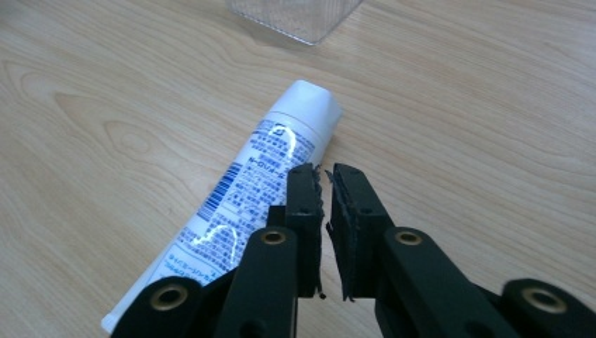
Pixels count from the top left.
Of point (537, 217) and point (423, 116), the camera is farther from point (423, 116).
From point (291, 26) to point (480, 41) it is 14 centimeters.
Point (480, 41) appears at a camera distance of 23 centimeters.
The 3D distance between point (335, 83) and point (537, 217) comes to 15 centimeters.
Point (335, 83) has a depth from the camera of 22 centimeters.
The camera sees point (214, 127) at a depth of 21 centimeters.
